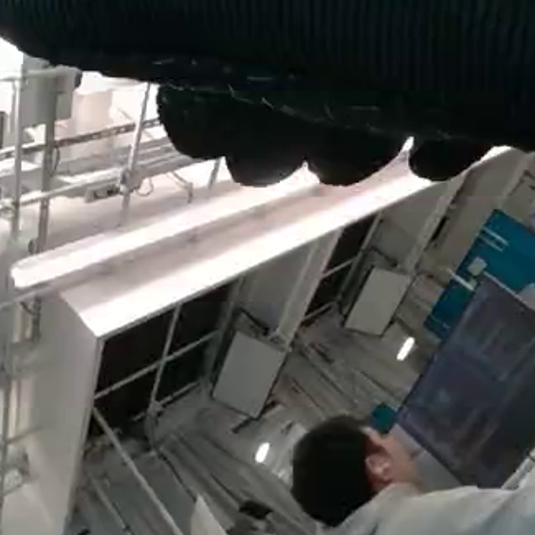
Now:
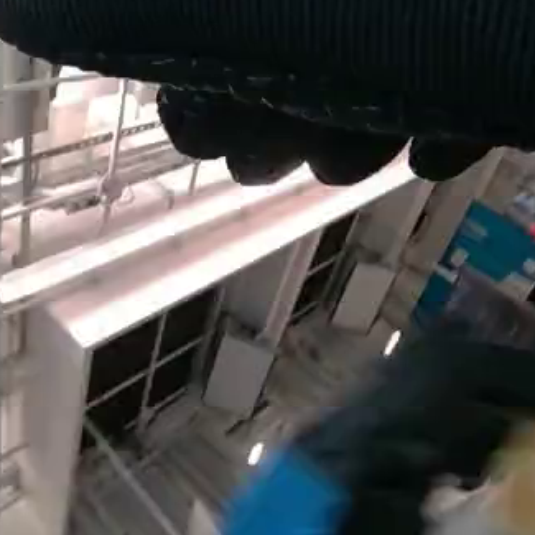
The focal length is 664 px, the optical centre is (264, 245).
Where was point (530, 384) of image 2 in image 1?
moved
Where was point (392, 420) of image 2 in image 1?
moved
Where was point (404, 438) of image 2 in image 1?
moved
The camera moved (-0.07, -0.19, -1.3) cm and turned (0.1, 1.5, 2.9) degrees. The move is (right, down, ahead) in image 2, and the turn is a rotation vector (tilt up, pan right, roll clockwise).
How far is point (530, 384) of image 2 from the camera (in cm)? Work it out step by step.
Same point in image 1: it moved, so can't triangulate
Depth ~ 14.7 cm
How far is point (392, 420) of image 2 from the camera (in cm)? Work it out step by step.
Same point in image 1: it moved, so can't triangulate
Depth ~ 14.8 cm
